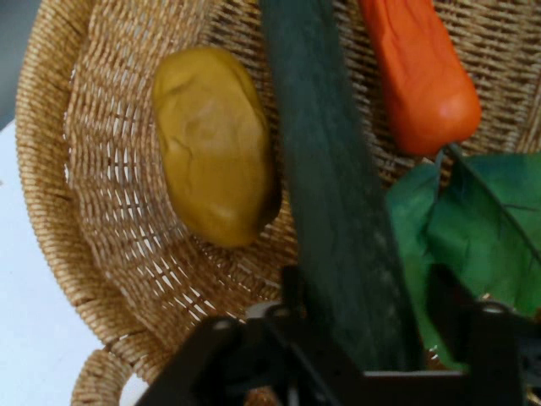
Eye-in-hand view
> Is it wrong to say the orange carrot isn't to the left of the brownish-yellow potato?
No.
> If a robot asked for the item further left, in the camera's view, chose wrongly, which did it take, the orange carrot or the long dark green cucumber?
The orange carrot.
> If this photo were turned upside down, which would then appear lower in it: the orange carrot or the brownish-yellow potato?
The orange carrot.
> If a banner gradually covered the image from the top down, which of the long dark green cucumber or the orange carrot would be hidden first?
The orange carrot.
> Sweeping the long dark green cucumber farther from the brownish-yellow potato: fingers go on which side of the long dark green cucumber, left or right, in the camera view?
Left.
